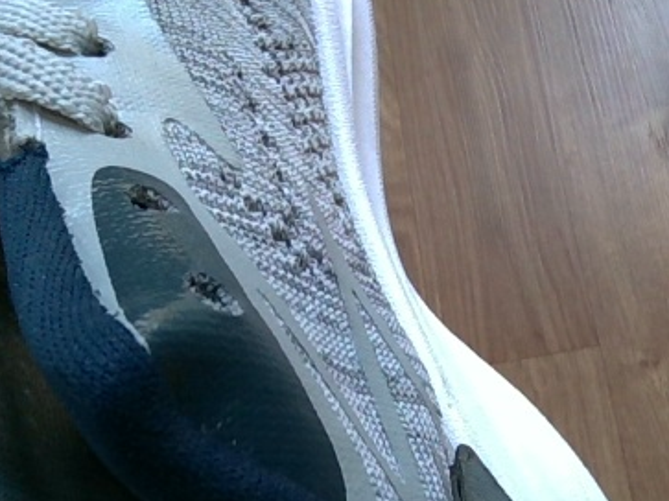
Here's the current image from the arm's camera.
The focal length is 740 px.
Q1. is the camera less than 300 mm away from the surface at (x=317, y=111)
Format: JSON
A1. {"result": true}

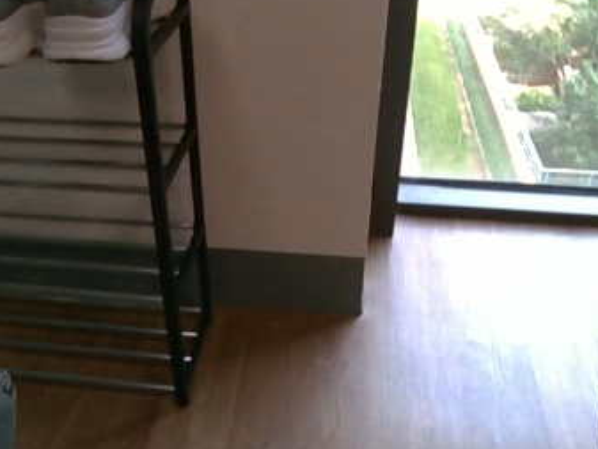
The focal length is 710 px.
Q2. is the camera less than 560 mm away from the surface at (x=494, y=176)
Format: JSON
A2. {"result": false}

